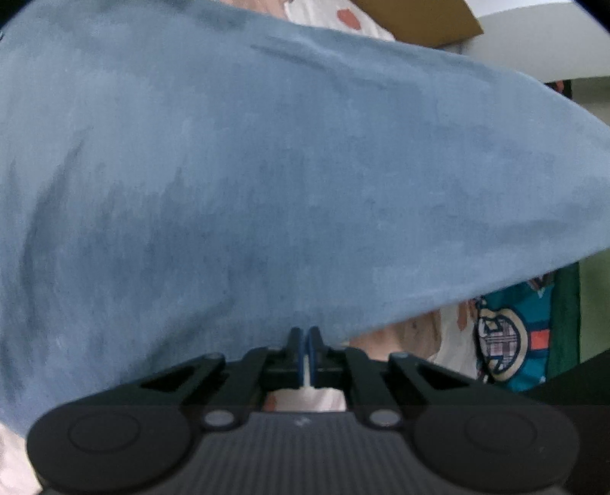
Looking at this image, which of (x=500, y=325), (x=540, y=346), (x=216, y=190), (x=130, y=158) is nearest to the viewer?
(x=130, y=158)

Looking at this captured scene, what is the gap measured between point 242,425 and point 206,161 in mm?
146

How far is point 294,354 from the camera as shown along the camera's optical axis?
105 millimetres

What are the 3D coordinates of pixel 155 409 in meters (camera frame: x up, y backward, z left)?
(-0.038, -0.060, 0.040)

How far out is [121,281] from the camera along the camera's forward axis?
4.60 inches

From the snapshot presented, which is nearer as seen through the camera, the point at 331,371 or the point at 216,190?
the point at 331,371

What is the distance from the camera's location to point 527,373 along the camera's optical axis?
1.395 ft

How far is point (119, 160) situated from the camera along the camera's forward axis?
11.8 cm

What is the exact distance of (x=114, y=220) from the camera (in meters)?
0.12

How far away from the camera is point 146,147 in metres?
0.13

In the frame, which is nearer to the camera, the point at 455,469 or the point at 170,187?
the point at 455,469

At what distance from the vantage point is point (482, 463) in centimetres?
3.9

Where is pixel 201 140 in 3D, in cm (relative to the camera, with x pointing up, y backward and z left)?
(7.9, -15.3, 6.5)

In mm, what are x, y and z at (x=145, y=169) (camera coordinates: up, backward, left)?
(54, -128, 87)

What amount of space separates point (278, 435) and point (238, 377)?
3.0cm

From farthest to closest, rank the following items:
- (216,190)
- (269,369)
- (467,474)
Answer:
1. (216,190)
2. (269,369)
3. (467,474)

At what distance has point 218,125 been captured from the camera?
15.8cm

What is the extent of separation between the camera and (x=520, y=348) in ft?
1.48

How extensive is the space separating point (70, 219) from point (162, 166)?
0.06 meters

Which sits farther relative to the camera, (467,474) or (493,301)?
(493,301)

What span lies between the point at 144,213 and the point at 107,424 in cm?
10.8

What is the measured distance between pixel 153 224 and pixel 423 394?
0.14 meters

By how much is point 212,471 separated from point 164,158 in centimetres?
15.2
